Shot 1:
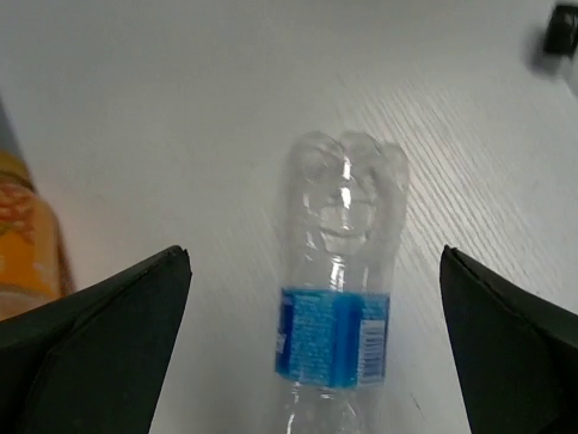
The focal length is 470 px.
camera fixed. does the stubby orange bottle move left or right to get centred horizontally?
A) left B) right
B
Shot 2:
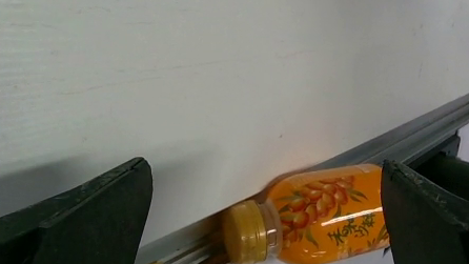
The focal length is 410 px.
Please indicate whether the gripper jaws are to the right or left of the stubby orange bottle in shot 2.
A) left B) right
A
